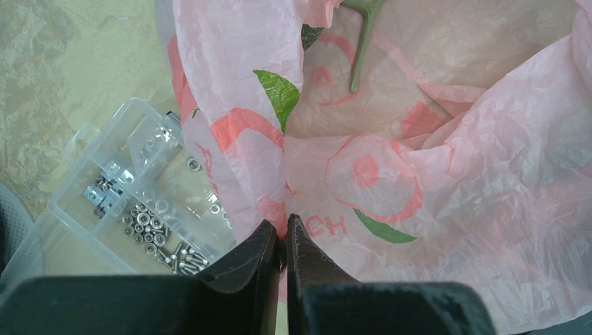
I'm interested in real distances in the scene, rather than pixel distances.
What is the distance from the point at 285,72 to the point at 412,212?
0.506 feet

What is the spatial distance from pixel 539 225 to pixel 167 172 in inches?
12.04

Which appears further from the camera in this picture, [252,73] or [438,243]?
[438,243]

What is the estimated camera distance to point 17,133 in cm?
29.2

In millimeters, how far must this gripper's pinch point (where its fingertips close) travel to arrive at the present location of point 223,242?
171

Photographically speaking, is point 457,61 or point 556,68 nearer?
point 556,68

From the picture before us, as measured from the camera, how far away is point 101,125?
28.6 centimetres

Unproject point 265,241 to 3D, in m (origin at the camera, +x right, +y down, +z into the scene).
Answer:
(-0.012, 0.025, 0.103)

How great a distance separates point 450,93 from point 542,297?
168 mm

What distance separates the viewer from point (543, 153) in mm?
204

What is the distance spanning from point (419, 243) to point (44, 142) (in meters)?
0.358

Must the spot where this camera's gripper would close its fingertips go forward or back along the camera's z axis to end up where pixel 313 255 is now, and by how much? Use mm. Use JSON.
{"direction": "back", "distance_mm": 56}

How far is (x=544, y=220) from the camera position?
0.200 metres

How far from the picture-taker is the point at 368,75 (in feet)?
0.869

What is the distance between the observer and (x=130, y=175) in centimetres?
28.5

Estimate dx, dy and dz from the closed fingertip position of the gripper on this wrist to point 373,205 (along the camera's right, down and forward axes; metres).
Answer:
(0.064, 0.003, 0.080)

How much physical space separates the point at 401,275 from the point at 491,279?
5.7 centimetres

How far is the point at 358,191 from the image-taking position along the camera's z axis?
230 millimetres

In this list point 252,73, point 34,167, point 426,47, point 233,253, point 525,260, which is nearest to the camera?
point 233,253

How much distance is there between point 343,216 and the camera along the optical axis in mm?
220

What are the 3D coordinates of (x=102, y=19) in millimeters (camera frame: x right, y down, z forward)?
(-180, -137, 269)

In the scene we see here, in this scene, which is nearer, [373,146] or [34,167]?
[373,146]

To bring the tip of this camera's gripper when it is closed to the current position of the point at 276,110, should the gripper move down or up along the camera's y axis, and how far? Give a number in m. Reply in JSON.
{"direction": "up", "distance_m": 0.050}

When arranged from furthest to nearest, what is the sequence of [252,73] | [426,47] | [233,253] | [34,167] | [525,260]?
[34,167] > [426,47] > [525,260] > [252,73] > [233,253]

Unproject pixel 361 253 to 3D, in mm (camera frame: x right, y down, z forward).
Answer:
(43, 59, 212)

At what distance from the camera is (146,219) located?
0.971ft

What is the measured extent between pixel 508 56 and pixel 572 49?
0.060 m
